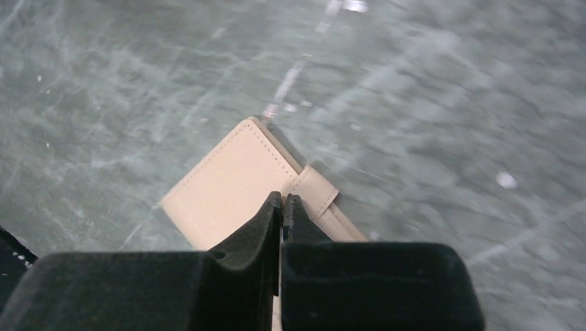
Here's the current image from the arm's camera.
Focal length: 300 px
### How far is the spot at pixel (555, 106) from me, looking through this camera? (Unit: centimetres) Tell me briefly.
The range from the camera to the spot at pixel (555, 106) is 13.4 centimeters.

### I'd like the distance from the camera to the spot at pixel (544, 270). (Unit: centimetres) Tell me briefly.
The spot at pixel (544, 270) appears at a camera distance of 14.3 centimeters.

### From this vantage point, how far off is the spot at pixel (17, 30)? (Unit: centimetres) Tell me briefly.
Along the camera's viewing axis, the spot at pixel (17, 30) is 19.8 centimeters out.

### What is the depth value of the spot at pixel (415, 71)? (Unit: centimetres) Tell me briefly.
From where the picture was taken, the spot at pixel (415, 71) is about 14.6 centimeters away.

### What is the distance between the camera and the spot at pixel (95, 22)? (Unit: centimetres) Tell me briefly.
The spot at pixel (95, 22) sits 18.4 centimeters from the camera.

